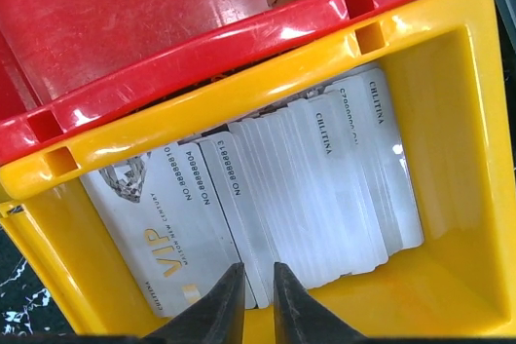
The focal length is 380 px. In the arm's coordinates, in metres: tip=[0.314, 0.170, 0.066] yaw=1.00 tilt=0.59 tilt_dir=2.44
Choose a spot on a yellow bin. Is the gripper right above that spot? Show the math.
Yellow bin: at (461, 285)
Going straight down, the gripper lands at: (253, 245)
Gap right in the picture ≈ 0.086 m
Gap up in the picture ≈ -0.009 m
Picture right, in the arm's axes = (cos(yaw), sin(yaw)) = (cos(1.00), sin(1.00)) = (0.540, 0.841)
Picture up, in the arm's axes = (-sin(yaw), cos(yaw)) = (-0.841, 0.540)
Move = gap right × picture right + gap up × picture up = 0.086 × (0.540, 0.841) + (-0.009) × (-0.841, 0.540) = (0.054, 0.067) m
Target = tip + move = (0.314, 0.170) + (0.054, 0.067) = (0.368, 0.237) m
Length of the move = √(0.054² + 0.067²) = 0.086 m
Lined up (within 0.02 m)? 0.086 ≥ 0.02, so no
